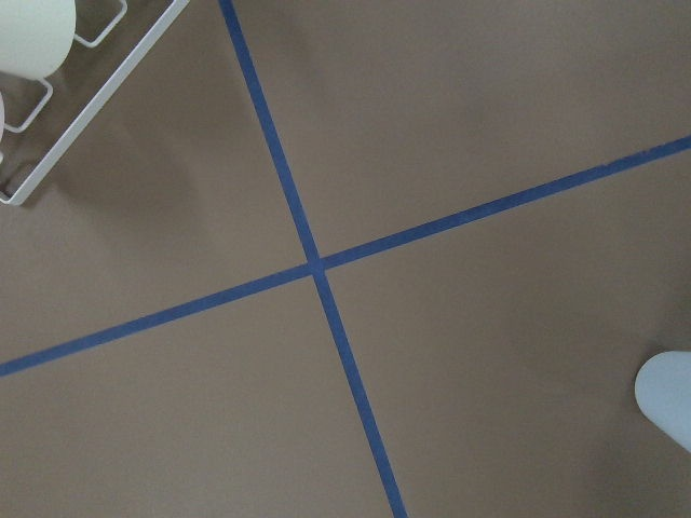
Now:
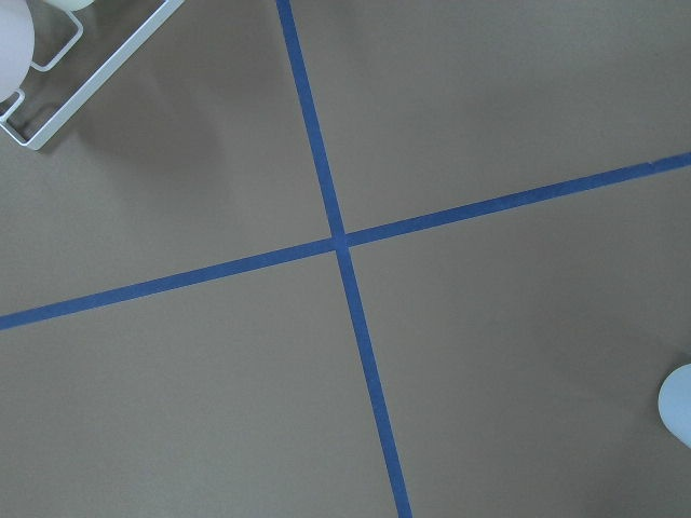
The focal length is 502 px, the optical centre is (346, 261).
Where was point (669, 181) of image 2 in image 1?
[625, 180]
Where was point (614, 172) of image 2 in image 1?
[571, 175]
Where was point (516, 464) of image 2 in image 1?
[504, 464]
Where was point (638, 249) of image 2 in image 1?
[601, 248]
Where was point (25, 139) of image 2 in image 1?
[8, 196]
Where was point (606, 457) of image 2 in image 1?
[589, 449]
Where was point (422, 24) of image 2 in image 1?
[375, 52]
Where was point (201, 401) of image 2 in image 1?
[197, 431]
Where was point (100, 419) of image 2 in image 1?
[103, 456]
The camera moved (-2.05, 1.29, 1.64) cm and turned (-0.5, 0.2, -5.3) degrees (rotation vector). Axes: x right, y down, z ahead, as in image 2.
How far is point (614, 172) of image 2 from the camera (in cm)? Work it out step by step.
In image 1: (571, 175)
Lens distortion: small
Without the rotation = (571, 175) rotated by (0.5, -0.2, 5.3) degrees = (576, 192)
Parallax in x = 576 - 614 = -38 px
Pixels from centre = 576 - 346 = 230 px
Depth = (focal length * move right - pixels from centre * move ahead) / parallax = (502 * (-2.05) - 230 * 1.64) / (-38) = (-1029.1 - 377.2) / (-38) = -1406.3 / (-38) = 37.0 cm
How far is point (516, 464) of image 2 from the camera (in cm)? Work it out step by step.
In image 1: (504, 464)
Lens distortion: small
Without the rotation = (504, 464) rotated by (0.5, -0.2, 5.3) degrees = (482, 472)
Parallax in x = 482 - 516 = -34 px
Pixels from centre = 482 - 346 = 136 px
Depth = (focal length * move right - pixels from centre * move ahead) / parallax = (502 * (-2.05) - 136 * 1.64) / (-34) = (-1029.1 - 223.04) / (-34) = -1252.14 / (-34) = 36.8 cm
